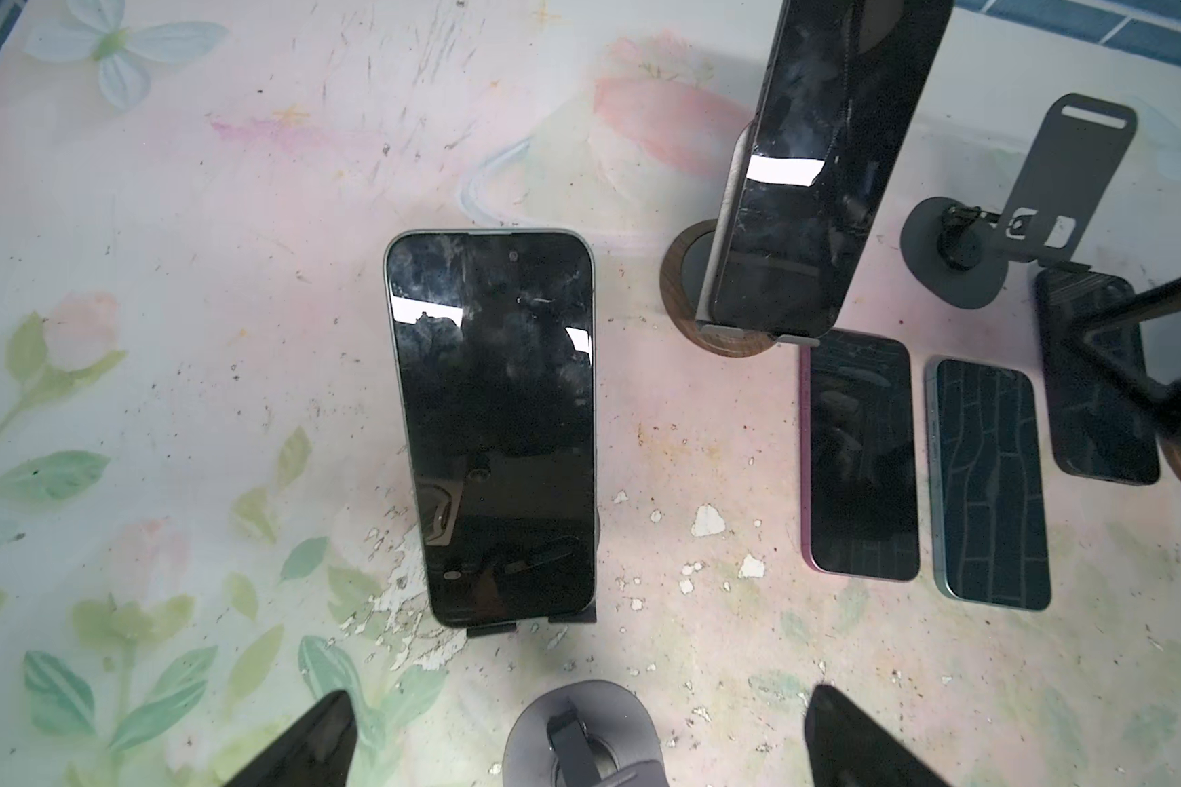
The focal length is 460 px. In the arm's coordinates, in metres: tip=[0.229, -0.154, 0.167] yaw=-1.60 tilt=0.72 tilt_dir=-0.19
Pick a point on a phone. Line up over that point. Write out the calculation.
Phone: pixel (492, 294)
Spot straight below the gripper: (530, 619)
Offset right in the image ≈ -0.022 m
Offset up in the image ≈ 0.111 m
Image right, in the arm's axes = (cos(yaw), sin(yaw)) = (cos(-1.60), sin(-1.60)) = (-0.029, -1.000)
Image up, in the arm's axes = (-sin(yaw), cos(yaw)) = (1.000, -0.029)
Move = offset right × image right + offset up × image up = -0.022 × (-0.029, -1.000) + 0.111 × (1.000, -0.029) = (0.112, 0.019) m
New position = tip + move = (0.229, -0.154) + (0.112, 0.019) = (0.341, -0.135) m
Length of the move = √(0.112² + 0.019²) = 0.114 m
Lined up before the move (within 0.02 m)? 0.114 ≥ 0.02, so no
